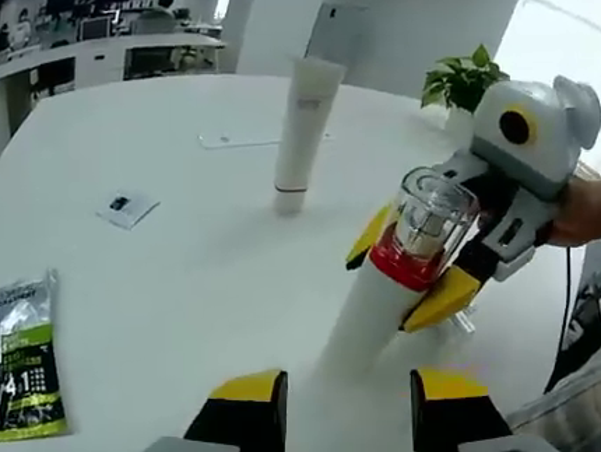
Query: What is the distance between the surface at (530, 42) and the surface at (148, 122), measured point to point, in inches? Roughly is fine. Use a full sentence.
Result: The straight-line distance between the surface at (530, 42) and the surface at (148, 122) is 101 in.
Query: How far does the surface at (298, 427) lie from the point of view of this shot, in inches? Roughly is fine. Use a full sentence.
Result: The surface at (298, 427) has a depth from the camera of 7 in.
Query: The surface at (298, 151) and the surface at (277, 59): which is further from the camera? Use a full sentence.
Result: For the surface at (298, 151) versus the surface at (277, 59), the deeper object is the surface at (277, 59).
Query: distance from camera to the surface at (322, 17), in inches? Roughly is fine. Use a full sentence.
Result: The depth of the surface at (322, 17) is 112 in.
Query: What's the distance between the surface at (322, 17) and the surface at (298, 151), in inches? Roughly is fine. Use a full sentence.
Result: The direct distance between the surface at (322, 17) and the surface at (298, 151) works out to 136 in.
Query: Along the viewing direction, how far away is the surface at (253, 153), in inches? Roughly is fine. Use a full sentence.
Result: The image puts the surface at (253, 153) at a depth of 19 in.
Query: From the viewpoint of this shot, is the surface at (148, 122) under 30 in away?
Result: yes
